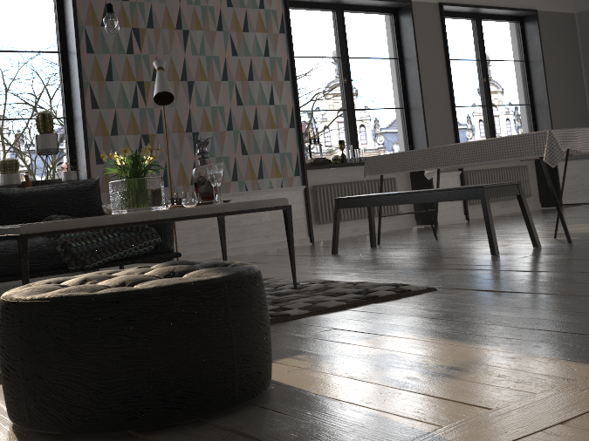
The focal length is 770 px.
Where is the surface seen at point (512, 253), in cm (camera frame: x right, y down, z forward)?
(141, 20, 517)

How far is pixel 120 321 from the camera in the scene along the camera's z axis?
5.87 ft

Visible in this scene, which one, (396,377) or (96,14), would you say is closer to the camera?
(396,377)

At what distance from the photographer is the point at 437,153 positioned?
20.3 ft

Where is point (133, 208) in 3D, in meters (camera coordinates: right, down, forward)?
(-0.82, -0.06, 3.89)

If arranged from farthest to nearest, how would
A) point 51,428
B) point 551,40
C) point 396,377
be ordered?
1. point 551,40
2. point 396,377
3. point 51,428

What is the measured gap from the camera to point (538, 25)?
10.2 m

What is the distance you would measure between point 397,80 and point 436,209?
92.1 inches

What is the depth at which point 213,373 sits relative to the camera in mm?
1874

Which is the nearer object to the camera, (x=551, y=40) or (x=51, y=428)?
(x=51, y=428)

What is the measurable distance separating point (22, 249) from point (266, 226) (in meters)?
4.41

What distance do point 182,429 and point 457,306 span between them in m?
1.68

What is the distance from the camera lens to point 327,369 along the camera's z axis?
7.63 feet

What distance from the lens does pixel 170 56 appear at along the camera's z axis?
23.0 feet

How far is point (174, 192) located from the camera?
7011mm

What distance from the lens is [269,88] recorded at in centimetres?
768

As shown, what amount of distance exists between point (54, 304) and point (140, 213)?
6.01ft

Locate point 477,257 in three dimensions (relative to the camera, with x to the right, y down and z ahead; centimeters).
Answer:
(117, 23, 510)

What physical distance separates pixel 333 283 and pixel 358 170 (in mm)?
4660

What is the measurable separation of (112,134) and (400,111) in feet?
12.4

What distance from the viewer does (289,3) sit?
8110 millimetres

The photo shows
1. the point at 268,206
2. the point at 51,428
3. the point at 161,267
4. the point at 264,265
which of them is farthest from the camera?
the point at 264,265
